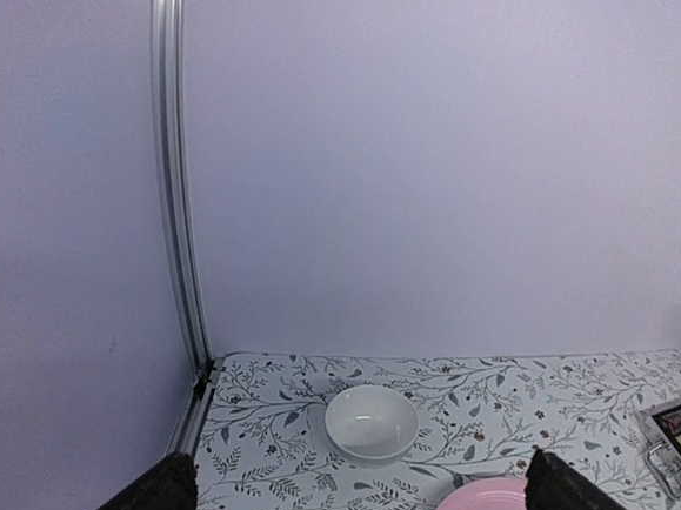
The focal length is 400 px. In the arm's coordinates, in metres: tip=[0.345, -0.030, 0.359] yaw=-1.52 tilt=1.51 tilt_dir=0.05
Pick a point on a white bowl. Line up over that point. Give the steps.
White bowl: pixel (369, 420)
Spot straight below the gripper: below the picture
Gap right in the picture ≈ 0.038 m
Gap up in the picture ≈ 0.293 m
Picture right, in the arm's axes = (cos(yaw), sin(yaw)) = (cos(-1.52), sin(-1.52)) = (0.051, -0.999)
Picture up, in the arm's axes = (-sin(yaw), cos(yaw)) = (0.999, 0.051)
Move = gap right × picture right + gap up × picture up = 0.038 × (0.051, -0.999) + 0.293 × (0.999, 0.051) = (0.295, -0.023) m
Target = tip + move = (0.345, -0.030) + (0.295, -0.023) = (0.640, -0.053) m
Length of the move = √(0.295² + (-0.023)²) = 0.296 m
Already lined up (within 0.02 m)? 0.296 ≥ 0.02, so no
